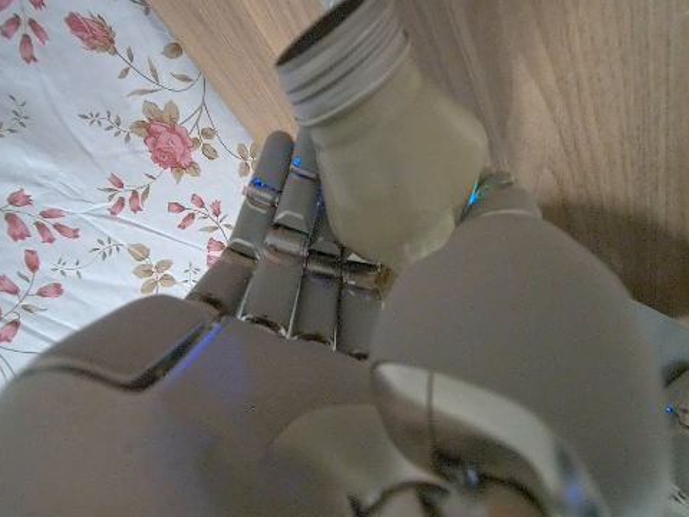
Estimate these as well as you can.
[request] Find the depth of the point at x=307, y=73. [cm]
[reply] 7.7 cm.
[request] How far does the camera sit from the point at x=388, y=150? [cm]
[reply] 8.5 cm.
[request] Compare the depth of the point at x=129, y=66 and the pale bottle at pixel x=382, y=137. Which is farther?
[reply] The point at x=129, y=66.
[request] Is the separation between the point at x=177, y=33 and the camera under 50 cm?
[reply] Yes.
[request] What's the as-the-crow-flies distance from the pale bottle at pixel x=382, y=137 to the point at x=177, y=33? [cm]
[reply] 36.9 cm.
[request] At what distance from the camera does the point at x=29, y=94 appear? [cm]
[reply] 29.3 cm.
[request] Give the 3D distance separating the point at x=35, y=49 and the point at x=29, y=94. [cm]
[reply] 3.9 cm.
